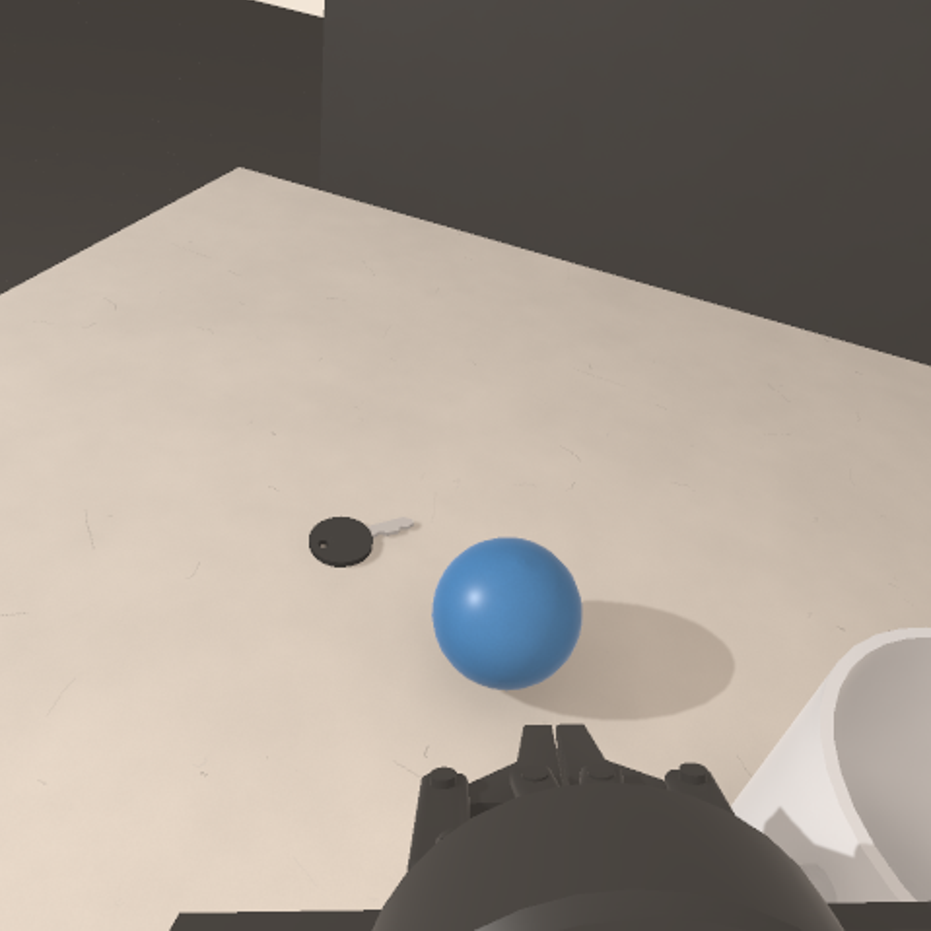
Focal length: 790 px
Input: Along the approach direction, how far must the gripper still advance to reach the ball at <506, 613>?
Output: 3.8 inches
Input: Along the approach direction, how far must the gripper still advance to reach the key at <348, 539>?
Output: 6.7 inches
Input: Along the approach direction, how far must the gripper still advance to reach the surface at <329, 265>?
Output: 14.5 inches
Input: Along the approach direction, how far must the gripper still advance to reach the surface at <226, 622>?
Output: 5.1 inches
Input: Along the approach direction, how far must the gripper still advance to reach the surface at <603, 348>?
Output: 13.3 inches
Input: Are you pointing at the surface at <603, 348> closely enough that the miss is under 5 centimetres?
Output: no
